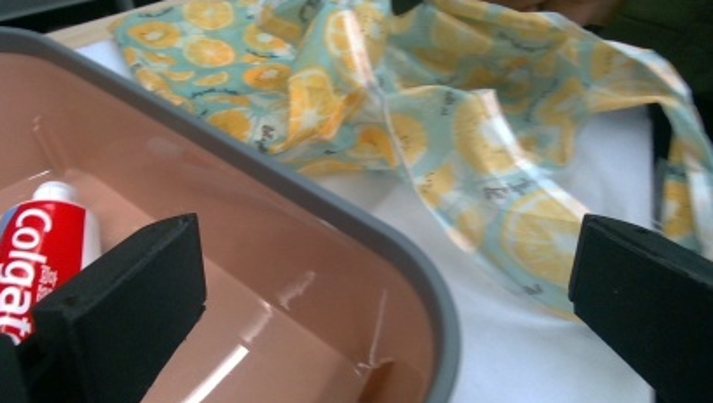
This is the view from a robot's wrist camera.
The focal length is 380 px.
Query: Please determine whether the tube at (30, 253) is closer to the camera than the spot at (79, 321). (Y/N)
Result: N
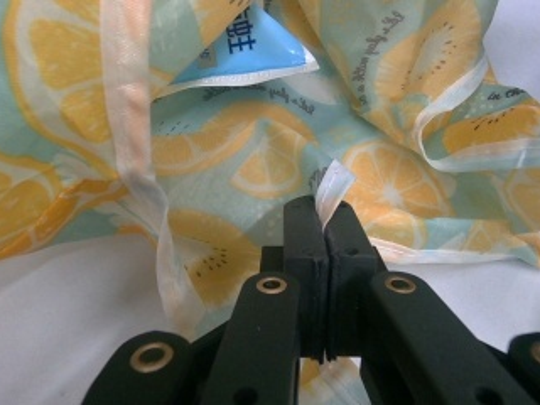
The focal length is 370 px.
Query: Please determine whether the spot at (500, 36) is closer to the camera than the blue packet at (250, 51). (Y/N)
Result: N
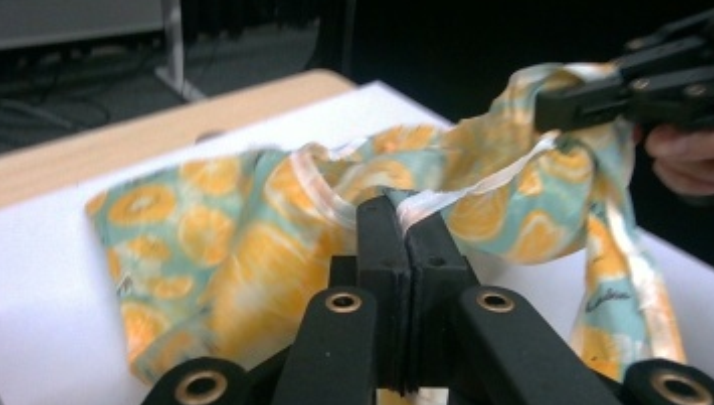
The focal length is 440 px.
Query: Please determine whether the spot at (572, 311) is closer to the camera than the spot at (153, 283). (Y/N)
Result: N
